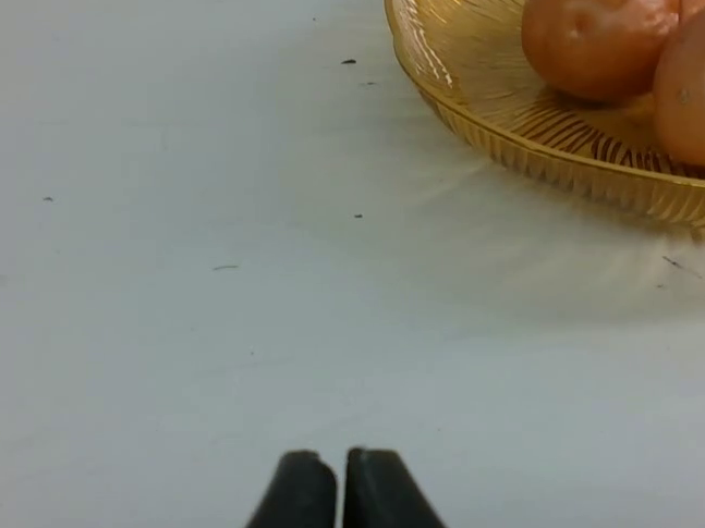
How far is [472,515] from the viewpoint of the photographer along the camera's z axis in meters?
0.256

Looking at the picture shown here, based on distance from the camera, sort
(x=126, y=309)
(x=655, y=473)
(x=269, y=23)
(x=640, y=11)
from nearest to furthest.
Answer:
1. (x=655, y=473)
2. (x=126, y=309)
3. (x=640, y=11)
4. (x=269, y=23)

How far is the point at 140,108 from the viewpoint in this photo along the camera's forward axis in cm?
40.7

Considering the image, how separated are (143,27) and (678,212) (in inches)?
10.33

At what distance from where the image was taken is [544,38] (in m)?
0.370

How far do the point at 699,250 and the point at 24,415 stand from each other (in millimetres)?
223

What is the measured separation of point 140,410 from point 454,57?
20.5cm

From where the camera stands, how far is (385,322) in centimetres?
31.1

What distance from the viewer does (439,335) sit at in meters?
0.306

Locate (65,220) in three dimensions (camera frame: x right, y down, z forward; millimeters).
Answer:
(-103, -16, 351)

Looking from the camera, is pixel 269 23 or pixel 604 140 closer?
pixel 604 140

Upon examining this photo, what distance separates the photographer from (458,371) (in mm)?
295

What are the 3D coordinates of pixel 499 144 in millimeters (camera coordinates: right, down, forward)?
(50, -41, 337)

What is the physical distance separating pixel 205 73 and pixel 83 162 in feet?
0.256

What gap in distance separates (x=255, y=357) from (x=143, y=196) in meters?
0.094

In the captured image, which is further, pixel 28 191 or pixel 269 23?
pixel 269 23

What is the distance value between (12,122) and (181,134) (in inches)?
2.78

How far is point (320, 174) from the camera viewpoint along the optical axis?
37.2cm

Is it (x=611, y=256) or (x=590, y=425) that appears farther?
(x=611, y=256)

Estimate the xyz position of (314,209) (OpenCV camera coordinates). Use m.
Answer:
(-0.014, -0.020, 0.356)

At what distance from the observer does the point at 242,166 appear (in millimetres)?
377

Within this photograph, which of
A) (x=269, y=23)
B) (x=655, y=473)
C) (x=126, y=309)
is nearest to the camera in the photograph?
(x=655, y=473)

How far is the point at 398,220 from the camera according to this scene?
0.351 meters
